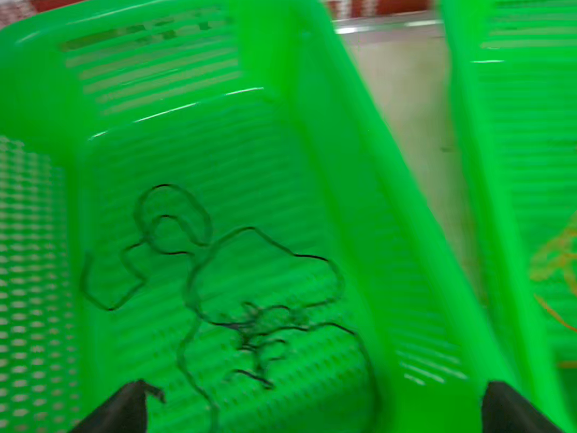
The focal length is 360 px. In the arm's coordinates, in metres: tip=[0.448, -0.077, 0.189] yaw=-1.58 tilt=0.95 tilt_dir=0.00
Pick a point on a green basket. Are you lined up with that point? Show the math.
Green basket: pixel (165, 119)
Spot straight below the gripper: (317, 401)
Error right in the image ~ -0.138 m
Error up in the image ~ 0.220 m
Image right, in the arm's axes = (cos(yaw), sin(yaw)) = (cos(-1.58), sin(-1.58)) = (-0.009, -1.000)
Image up, in the arm's axes = (-sin(yaw), cos(yaw)) = (1.000, -0.009)
Move = error right * image right + error up * image up = -0.138 * (-0.009, -1.000) + 0.220 * (1.000, -0.009) = (0.221, 0.136) m
New position = tip + move = (0.448, -0.077) + (0.221, 0.136) = (0.669, 0.059) m
Distance to move = sqrt(0.221**2 + 0.136**2) = 0.259 m
Lined up (within 0.02 m)? 0.259 >= 0.02, so no
